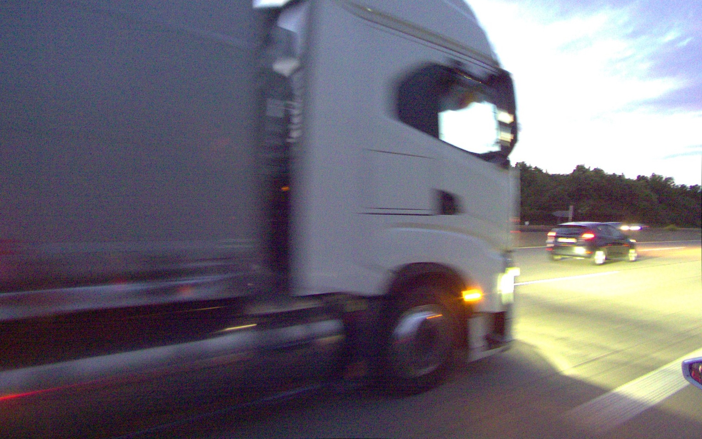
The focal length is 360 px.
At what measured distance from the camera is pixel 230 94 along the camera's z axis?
215 cm

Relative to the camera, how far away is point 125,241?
6.21 ft

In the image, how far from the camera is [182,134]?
2028mm

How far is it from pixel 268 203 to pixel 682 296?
9.02m

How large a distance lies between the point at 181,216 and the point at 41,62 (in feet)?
3.03

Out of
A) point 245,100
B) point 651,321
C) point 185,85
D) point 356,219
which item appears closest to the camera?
point 185,85

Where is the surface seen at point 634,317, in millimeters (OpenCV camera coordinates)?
(4467, 1458, 5717)

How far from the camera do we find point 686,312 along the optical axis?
604 centimetres

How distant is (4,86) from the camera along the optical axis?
164 centimetres

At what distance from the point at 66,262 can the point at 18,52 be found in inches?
37.5

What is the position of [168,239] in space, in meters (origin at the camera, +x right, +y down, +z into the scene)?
(-1.03, 0.09, 2.00)

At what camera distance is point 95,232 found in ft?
5.98

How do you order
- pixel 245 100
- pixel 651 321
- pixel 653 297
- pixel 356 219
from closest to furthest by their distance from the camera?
pixel 245 100
pixel 356 219
pixel 651 321
pixel 653 297

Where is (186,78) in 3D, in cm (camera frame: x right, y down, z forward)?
(-93, -77, 201)

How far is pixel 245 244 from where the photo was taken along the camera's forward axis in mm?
2222

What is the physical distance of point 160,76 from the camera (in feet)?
6.47

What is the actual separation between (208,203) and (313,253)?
0.74 m

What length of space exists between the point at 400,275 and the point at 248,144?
4.99 ft

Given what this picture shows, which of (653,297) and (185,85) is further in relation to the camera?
(653,297)

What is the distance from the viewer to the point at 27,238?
1681 mm

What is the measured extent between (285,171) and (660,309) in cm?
712

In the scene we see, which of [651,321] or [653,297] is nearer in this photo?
[651,321]

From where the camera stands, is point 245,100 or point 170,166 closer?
point 170,166
